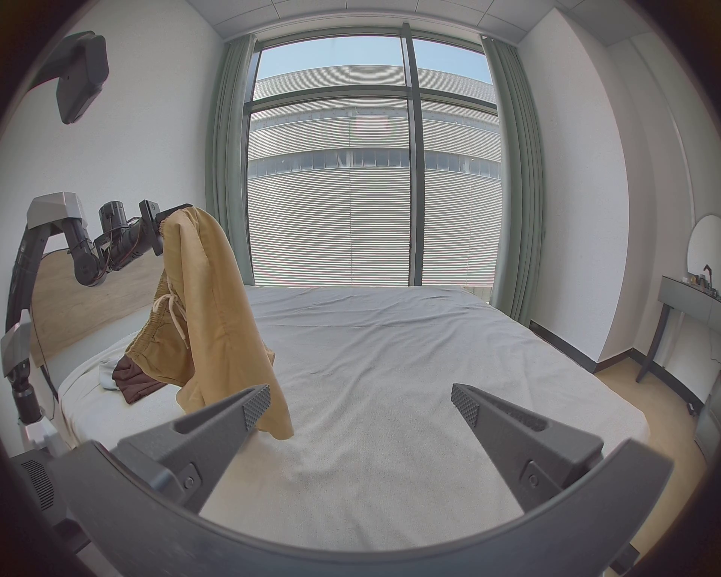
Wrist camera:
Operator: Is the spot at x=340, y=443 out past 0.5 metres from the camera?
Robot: no
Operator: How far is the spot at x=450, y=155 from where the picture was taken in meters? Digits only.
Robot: 1.28
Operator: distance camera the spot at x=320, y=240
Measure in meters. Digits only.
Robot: 1.55
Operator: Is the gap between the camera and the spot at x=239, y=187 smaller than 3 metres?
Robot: yes
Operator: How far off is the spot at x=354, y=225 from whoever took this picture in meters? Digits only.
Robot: 1.53
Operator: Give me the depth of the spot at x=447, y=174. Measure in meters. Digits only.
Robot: 1.31
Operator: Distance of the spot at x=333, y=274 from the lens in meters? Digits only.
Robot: 1.62
